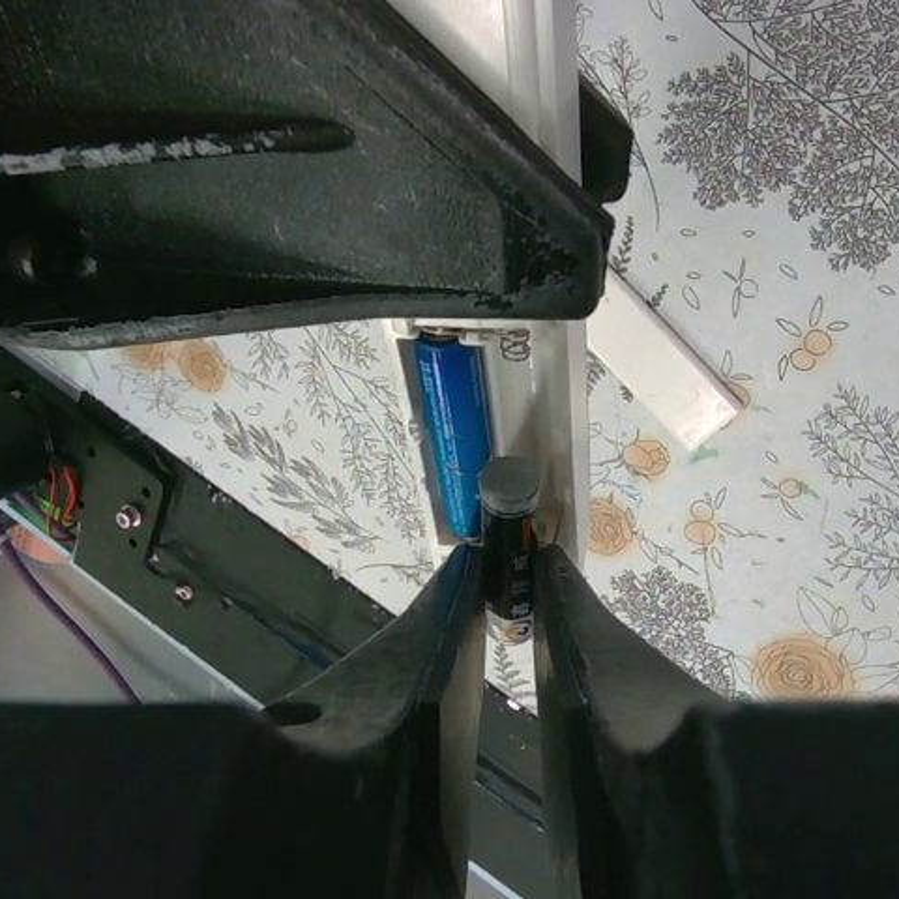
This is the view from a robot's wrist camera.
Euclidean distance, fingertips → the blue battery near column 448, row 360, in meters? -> 0.043 m.
